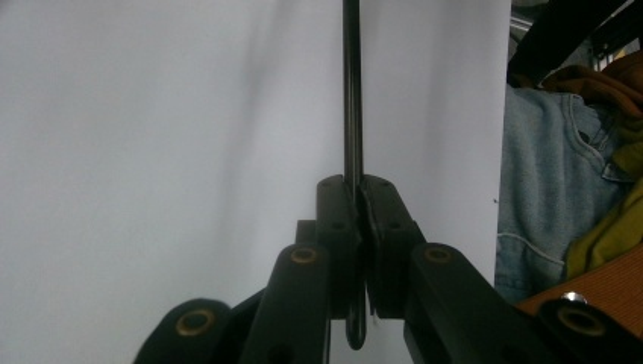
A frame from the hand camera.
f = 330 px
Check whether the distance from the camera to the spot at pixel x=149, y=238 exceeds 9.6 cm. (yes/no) Yes.
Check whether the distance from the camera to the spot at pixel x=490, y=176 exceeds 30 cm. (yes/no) No.
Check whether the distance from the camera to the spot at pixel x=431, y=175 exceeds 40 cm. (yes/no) No.
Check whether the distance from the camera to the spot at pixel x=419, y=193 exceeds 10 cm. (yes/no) Yes.
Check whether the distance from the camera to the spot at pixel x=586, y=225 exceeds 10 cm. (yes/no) Yes.
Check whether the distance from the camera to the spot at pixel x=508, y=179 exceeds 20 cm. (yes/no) Yes.
